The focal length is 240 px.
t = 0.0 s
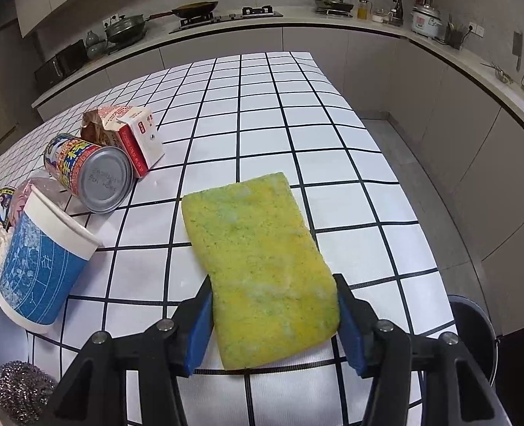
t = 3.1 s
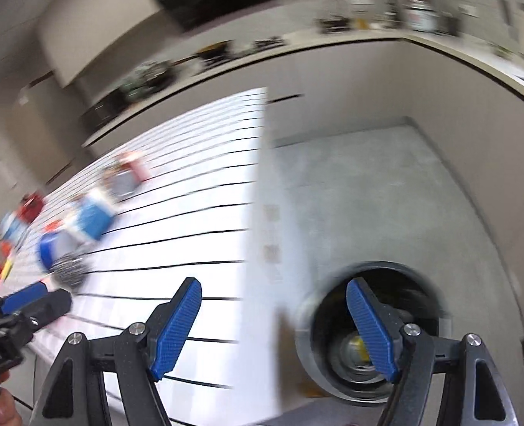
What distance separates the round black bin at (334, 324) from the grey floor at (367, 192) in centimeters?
107.8
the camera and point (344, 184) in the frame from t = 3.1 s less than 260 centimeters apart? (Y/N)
Y
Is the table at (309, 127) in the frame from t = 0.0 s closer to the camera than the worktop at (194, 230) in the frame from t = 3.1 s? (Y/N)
Y
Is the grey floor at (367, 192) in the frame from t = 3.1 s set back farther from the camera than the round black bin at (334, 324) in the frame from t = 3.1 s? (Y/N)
Y
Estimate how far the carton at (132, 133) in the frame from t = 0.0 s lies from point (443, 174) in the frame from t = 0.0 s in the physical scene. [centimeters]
153.0
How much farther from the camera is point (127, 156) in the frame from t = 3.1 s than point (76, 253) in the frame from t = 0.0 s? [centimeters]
27.6
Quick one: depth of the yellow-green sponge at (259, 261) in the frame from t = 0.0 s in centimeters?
11.7
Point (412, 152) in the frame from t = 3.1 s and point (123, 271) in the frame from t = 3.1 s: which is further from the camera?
point (412, 152) in the frame from t = 3.1 s
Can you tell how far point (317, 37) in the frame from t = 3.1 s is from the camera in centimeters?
135.8
